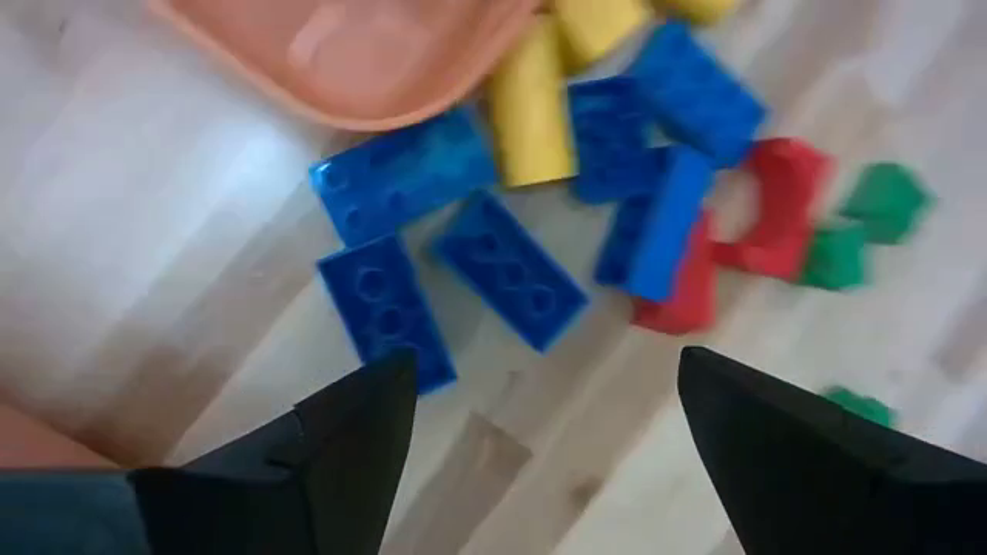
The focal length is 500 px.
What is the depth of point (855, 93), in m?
0.259
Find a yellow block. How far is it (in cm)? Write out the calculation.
Location: (526, 85)
Opposite edges: (519, 44), (539, 183)
Size in pixels = √((539 − 519)² + (183 − 44)²) = 140 px
Physical size ≈ 4.9 cm
Distance = focal length × physical size ÷ size in pixels = 500 × 4.9 ÷ 140 = 17.5 cm
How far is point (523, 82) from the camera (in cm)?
18.0
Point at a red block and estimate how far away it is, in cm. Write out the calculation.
Location: (790, 167)
Opposite edges: (753, 271), (795, 139)
Size in pixels = √((795 − 753)² + (271 − 139)²) = 139 px
Physical size ≈ 6.0 cm
Distance = focal length × physical size ÷ size in pixels = 500 × 6.0 ÷ 139 = 21.6 cm
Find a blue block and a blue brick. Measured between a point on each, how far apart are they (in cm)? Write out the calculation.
Blue block: at (488, 248), depth ≈ 19.5 cm
Blue brick: at (420, 167), depth ≈ 18.1 cm
Offset in the image plane ≈ 3.8 cm
Depth offset = 19.5 − 18.1 = 1.4 cm
Straight-line distance = √(offset in the image plane² + depth offset²) = √(3.8² + 1.4²) = 4.0 cm
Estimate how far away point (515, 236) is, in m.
0.195
